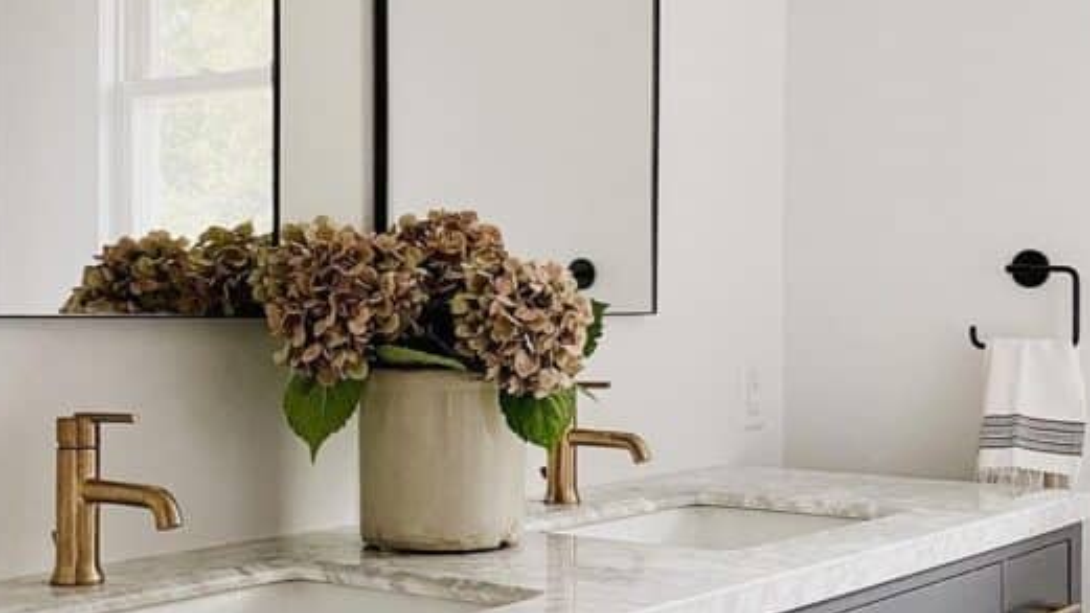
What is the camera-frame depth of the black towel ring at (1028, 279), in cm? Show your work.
Opposite edges: (968, 329), (1081, 329)
True span across the line of sight ≈ 17.7 cm
Apparent span = 1081 − 968 = 113 px
Focal length ≈ 1700 px
Depth = focal length × true span / apparent span = 1700 × 17.7 / 113 = 266.3 cm
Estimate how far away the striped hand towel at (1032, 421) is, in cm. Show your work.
Opposite edges: (1032, 338), (1032, 482)
True span across the line of sight ≈ 21.8 cm
Apparent span = 482 − 338 = 144 px
Depth = focal length × true span / apparent span = 1700 × 21.8 / 144 = 257.4 cm
